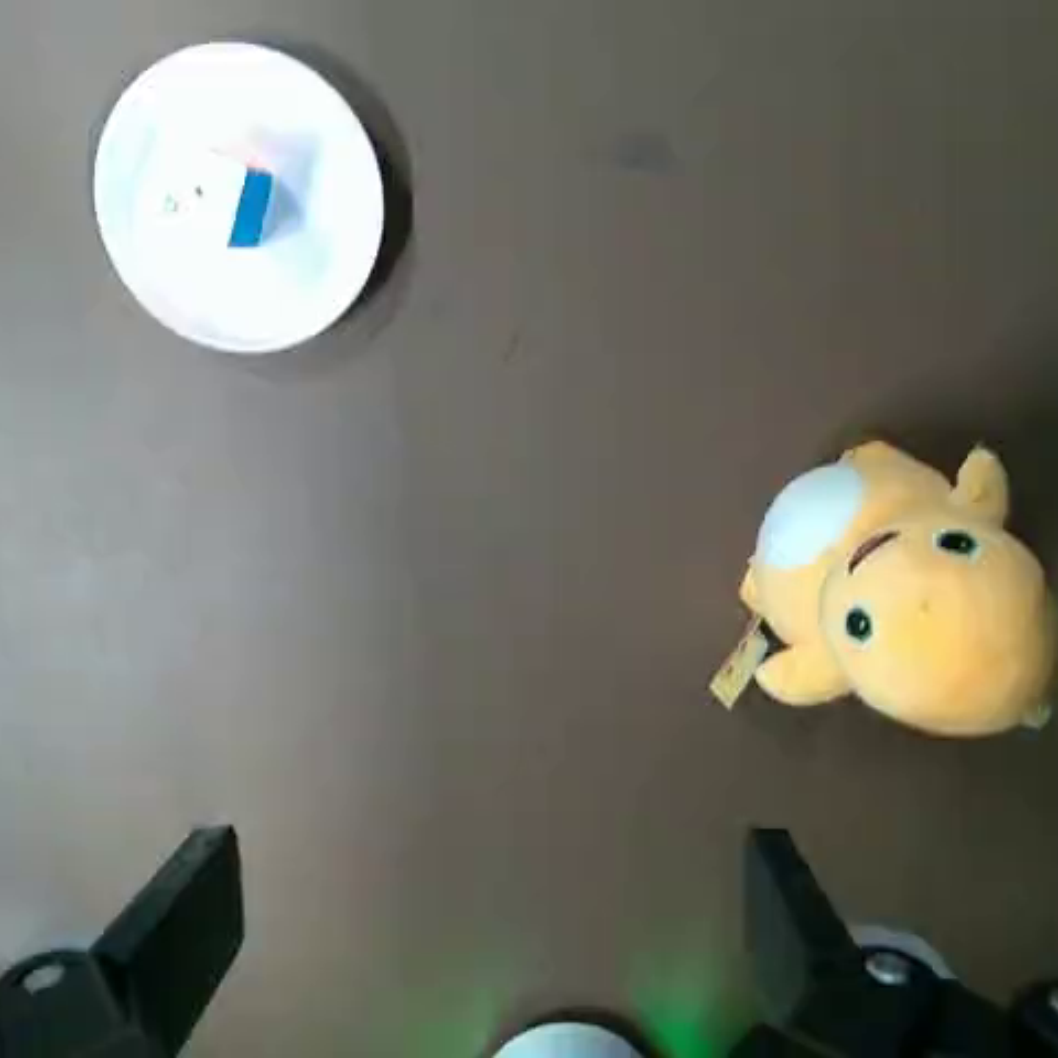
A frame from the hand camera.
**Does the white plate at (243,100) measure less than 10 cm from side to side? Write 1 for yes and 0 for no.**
0

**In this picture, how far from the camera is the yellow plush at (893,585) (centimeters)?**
40.8 cm

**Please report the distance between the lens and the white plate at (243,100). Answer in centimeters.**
53.1 cm

